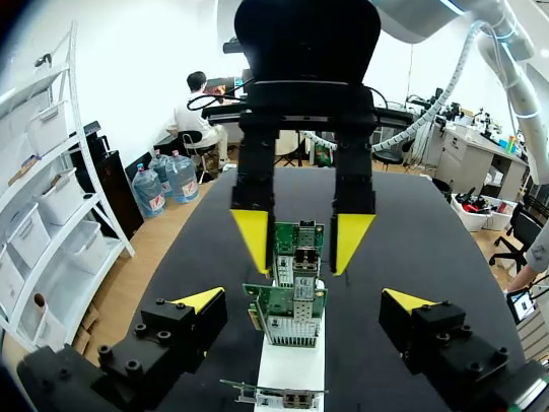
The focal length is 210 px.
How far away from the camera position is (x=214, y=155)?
244.9cm

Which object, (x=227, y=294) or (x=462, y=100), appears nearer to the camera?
(x=227, y=294)

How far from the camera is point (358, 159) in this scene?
124mm

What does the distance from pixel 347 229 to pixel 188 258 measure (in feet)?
1.13

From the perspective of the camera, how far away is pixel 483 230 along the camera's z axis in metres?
1.27

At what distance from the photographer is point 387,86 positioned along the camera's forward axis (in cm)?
229.1

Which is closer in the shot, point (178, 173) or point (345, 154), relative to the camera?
point (345, 154)

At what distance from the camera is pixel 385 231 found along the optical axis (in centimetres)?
39.8

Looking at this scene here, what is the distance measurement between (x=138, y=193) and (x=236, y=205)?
6.465ft

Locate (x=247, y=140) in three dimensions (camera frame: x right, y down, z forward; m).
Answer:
(-0.018, -0.041, 0.130)

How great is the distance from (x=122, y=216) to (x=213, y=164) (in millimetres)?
1290

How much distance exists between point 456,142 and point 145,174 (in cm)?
279.2

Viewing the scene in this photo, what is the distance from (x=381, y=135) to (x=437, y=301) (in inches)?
103.28

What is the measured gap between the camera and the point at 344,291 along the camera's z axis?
299mm

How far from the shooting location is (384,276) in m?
0.31

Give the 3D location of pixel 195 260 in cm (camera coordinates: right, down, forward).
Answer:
(-15.1, 10.0, 37.5)

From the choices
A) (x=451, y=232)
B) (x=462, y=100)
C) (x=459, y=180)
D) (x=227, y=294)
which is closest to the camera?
(x=227, y=294)

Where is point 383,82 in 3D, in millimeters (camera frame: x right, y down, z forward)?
(1410, -1713, 2279)

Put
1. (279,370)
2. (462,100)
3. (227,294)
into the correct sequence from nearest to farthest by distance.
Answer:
(279,370)
(227,294)
(462,100)

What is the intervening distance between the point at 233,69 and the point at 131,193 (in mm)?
2210

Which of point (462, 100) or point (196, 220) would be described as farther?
point (462, 100)

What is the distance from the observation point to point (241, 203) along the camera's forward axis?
12.9cm

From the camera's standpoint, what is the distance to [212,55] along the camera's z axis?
98.79 inches
